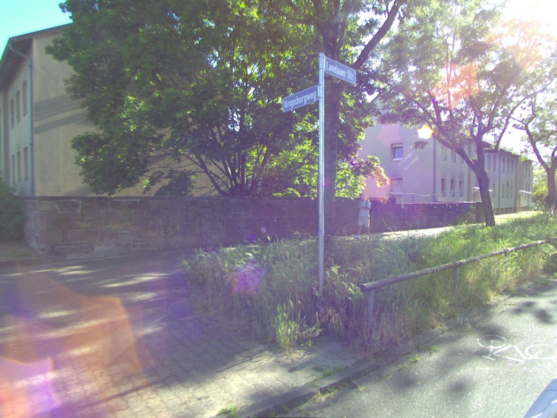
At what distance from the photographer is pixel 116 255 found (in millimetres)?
8346

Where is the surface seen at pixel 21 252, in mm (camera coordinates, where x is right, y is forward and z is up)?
(-5449, 7510, -872)

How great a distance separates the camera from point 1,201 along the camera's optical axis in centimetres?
914

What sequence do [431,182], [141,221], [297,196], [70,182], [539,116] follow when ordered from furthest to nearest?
[431,182], [539,116], [70,182], [297,196], [141,221]

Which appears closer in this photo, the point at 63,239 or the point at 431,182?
the point at 63,239

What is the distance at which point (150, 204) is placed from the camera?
8903 millimetres

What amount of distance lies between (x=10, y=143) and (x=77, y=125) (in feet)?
24.4

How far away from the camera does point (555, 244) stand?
8.19 m

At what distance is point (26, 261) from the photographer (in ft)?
24.0

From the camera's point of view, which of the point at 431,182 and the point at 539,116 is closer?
the point at 539,116

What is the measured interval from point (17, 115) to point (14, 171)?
3.10 metres

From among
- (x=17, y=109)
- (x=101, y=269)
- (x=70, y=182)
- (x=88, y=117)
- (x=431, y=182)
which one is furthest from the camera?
(x=431, y=182)

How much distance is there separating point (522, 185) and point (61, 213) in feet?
170

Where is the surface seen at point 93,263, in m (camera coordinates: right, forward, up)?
(-3.96, 7.56, -1.13)

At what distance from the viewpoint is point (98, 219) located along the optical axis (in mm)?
8153

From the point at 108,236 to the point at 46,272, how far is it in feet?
5.58

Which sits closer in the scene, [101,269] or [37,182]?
[101,269]

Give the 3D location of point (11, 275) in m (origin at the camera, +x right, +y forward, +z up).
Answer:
(-4.92, 6.54, -1.17)

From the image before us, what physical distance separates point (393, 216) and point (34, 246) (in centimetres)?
1351

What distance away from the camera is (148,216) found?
8.88m

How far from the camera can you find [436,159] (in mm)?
25465

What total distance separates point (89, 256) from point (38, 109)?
9116mm

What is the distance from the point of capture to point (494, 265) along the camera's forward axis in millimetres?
6594
